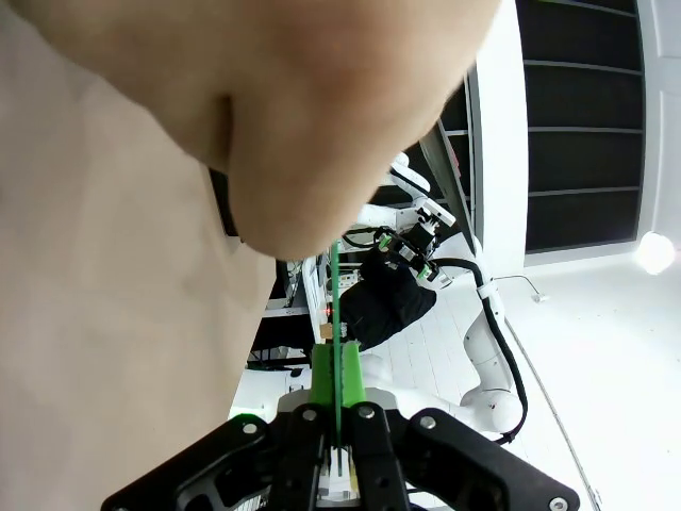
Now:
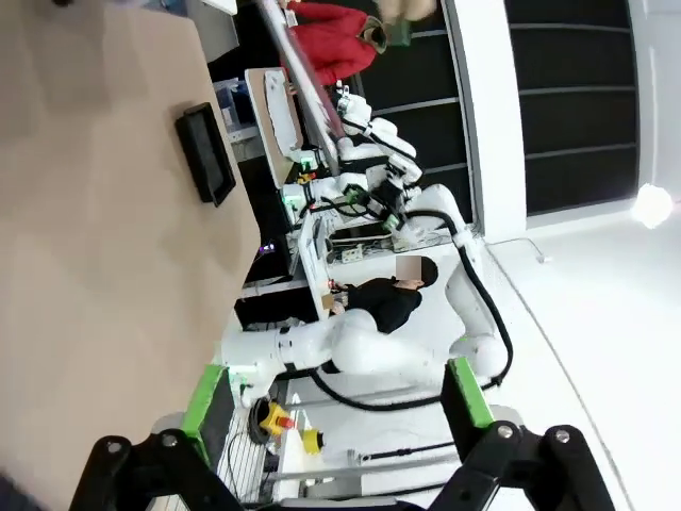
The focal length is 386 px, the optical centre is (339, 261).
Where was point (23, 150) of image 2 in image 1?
[33, 170]
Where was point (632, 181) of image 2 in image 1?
[632, 224]
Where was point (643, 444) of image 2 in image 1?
[629, 488]
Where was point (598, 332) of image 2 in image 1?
[591, 375]
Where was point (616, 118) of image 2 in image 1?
[621, 161]
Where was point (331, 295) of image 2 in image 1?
[329, 324]
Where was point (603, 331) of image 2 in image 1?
[596, 374]
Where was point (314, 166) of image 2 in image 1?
hidden
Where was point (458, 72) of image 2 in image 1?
[469, 105]
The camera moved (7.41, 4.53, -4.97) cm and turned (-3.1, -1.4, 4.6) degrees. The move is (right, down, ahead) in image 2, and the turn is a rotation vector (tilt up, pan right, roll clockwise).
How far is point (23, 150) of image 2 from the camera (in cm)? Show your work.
Match in image 1: (33, 170)
Lens distortion: too large to triangulate
Depth: about 27.1 cm
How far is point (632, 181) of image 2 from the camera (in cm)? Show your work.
Match in image 1: (632, 224)
Lens distortion: too large to triangulate
Depth: about 464.3 cm
